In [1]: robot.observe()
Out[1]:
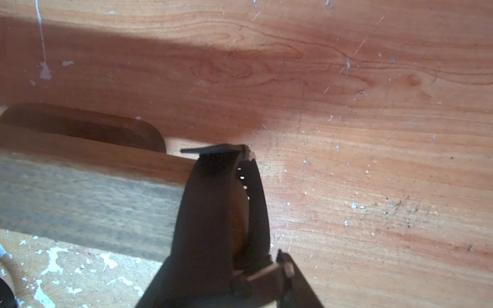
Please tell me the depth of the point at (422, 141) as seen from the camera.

Estimated at 177mm.

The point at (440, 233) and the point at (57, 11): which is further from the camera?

The point at (440, 233) is the more distant one.

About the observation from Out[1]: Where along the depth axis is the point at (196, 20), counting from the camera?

Its depth is about 158mm.

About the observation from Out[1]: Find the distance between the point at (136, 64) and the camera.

I'd say 165mm.

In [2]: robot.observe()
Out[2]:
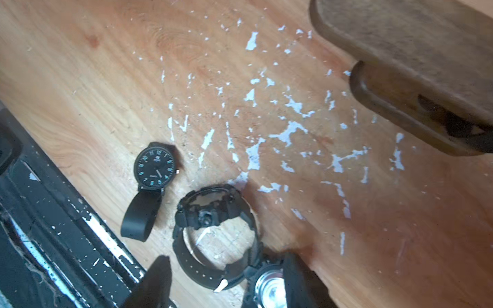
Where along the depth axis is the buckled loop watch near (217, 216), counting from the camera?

Roughly 170mm from the viewpoint.

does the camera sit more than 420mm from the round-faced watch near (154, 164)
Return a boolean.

False

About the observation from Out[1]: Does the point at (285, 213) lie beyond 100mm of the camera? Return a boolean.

True

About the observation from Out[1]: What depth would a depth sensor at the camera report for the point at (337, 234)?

Close to 194mm.

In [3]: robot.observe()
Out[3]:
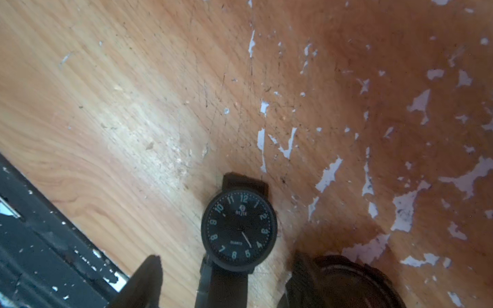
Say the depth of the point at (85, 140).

It's roughly 144mm from the lens.

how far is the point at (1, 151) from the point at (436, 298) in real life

My estimate is 324mm.

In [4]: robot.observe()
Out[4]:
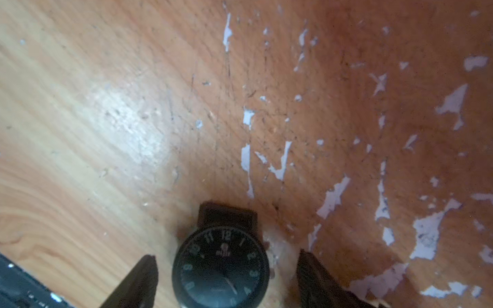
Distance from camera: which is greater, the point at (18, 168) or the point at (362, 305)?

The point at (362, 305) is deeper.

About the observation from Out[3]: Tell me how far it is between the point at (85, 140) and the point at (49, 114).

Roughly 28mm.

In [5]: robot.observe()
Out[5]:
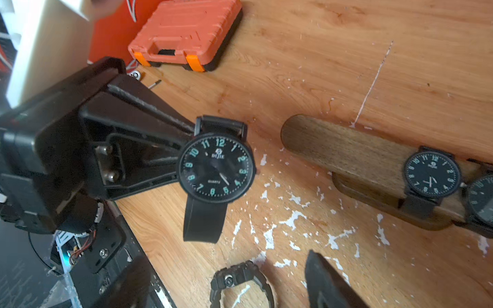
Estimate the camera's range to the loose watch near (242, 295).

Looks like 307mm.

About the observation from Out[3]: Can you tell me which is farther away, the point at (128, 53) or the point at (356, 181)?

The point at (356, 181) sits farther back.

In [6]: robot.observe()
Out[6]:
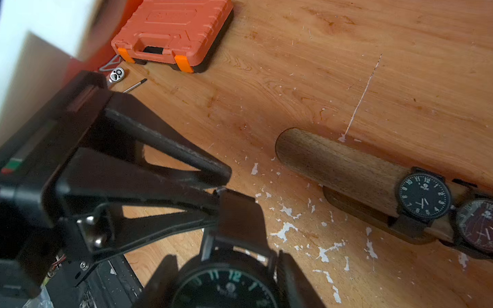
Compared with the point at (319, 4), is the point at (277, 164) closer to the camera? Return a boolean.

True

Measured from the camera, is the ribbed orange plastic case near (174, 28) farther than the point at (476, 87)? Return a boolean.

True

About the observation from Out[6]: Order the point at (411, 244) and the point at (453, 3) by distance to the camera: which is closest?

Pretty sure it's the point at (411, 244).

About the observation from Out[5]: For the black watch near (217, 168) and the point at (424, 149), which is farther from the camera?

The point at (424, 149) lies farther out.

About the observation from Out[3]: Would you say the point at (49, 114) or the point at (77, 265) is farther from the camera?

The point at (77, 265) is deeper.

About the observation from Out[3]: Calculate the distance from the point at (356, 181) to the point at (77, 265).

~207mm

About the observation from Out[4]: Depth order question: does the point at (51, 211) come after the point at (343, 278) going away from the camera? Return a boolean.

False

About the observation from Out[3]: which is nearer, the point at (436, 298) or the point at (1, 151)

The point at (1, 151) is nearer.

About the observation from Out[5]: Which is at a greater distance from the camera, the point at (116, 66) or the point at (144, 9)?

My answer is the point at (144, 9).

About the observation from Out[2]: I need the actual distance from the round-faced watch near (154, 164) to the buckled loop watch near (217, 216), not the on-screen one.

That's roughly 65mm.

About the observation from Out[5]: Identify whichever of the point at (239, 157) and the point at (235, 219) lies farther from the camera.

The point at (235, 219) is the farther one.

